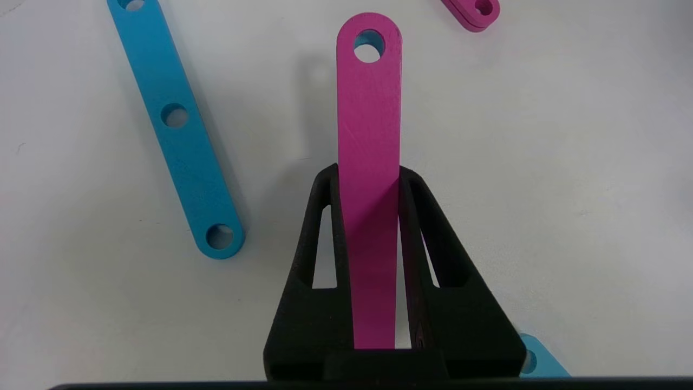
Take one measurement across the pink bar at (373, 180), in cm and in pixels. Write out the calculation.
True size ~ 1.9 cm
Edge pixels: (339, 180), (398, 180)
Size in the image = 398 - 339 = 59 px
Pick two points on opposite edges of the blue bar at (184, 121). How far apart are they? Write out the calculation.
True size ~ 1.8 cm
Edge pixels: (156, 133), (200, 116)
Size in the image = sqrt((200 - 156)**2 + (133 - 116)**2) = 47 px
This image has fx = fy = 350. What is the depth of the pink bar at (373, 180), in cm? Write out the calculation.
Depth = focal length * true size / size in the image = 350 * 1.9 / 59 = 11.3 cm
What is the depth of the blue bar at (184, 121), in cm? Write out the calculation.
Depth = focal length * true size / size in the image = 350 * 1.8 / 47 = 13.4 cm
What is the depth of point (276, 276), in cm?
14.3
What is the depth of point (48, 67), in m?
0.142
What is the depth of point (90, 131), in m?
0.141
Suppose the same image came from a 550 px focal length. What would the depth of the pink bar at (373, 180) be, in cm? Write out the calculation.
Depth = focal length * true size / size in the image = 550 * 1.9 / 59 = 17.7 cm
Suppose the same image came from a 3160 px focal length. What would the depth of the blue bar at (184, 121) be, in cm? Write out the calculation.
Depth = focal length * true size / size in the image = 3160 * 1.8 / 47 = 121.0 cm
